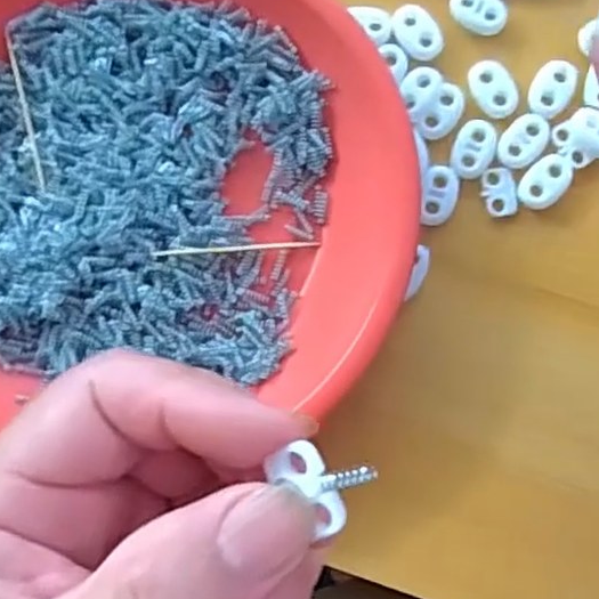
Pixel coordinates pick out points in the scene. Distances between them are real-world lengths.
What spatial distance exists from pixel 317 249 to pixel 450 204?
0.052m

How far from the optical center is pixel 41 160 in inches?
11.06

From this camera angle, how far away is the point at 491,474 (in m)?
0.278

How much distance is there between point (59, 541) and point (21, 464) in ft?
0.054

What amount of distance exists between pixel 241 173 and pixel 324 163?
0.103 feet

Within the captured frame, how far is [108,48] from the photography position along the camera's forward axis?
28.0cm

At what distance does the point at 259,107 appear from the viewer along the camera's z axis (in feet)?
0.906

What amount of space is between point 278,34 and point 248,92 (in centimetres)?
2.4

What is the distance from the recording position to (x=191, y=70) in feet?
0.911

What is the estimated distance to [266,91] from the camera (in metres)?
0.275

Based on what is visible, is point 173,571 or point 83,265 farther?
point 83,265

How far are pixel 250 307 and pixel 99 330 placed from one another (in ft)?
0.179

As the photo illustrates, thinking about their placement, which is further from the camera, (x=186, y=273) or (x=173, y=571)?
(x=186, y=273)

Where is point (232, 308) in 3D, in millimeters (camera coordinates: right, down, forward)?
(-24, 3, 279)

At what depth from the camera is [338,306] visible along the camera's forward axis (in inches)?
10.53

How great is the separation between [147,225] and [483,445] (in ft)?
0.486

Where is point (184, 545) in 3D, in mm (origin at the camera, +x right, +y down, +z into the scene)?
(-20, 43, 135)

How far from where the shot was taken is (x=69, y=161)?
0.282m

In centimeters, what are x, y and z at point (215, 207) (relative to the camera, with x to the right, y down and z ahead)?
(-3.1, -3.4, 27.8)

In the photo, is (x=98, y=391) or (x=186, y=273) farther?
(x=186, y=273)

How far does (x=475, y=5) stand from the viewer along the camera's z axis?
27.3 cm
